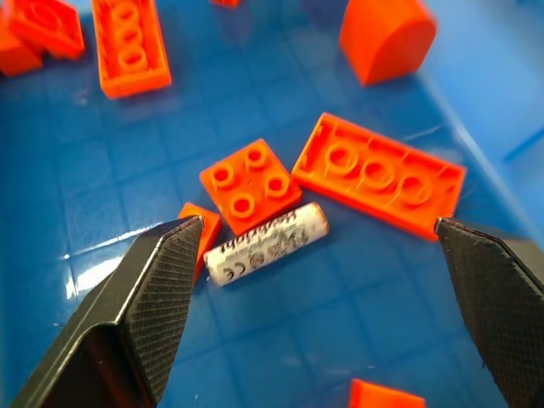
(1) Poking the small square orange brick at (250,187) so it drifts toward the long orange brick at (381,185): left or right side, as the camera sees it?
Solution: left
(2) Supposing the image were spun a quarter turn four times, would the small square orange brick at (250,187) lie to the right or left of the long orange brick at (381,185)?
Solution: left
